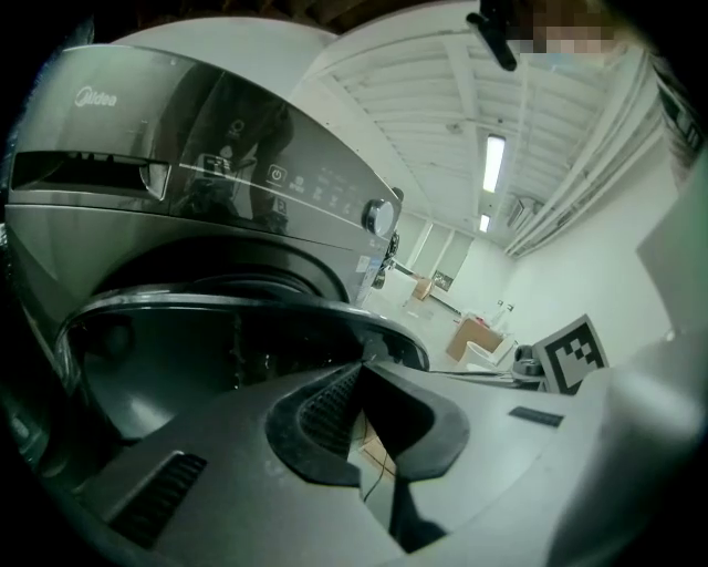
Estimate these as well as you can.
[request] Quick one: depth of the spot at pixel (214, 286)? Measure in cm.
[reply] 14.3cm
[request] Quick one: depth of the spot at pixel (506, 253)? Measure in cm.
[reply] 386.6cm
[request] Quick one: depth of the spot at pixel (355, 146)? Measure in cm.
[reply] 313.0cm
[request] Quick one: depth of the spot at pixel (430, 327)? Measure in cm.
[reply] 293.3cm
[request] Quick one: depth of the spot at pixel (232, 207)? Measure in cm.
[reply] 12.3cm
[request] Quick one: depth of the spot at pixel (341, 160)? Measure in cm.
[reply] 18.0cm
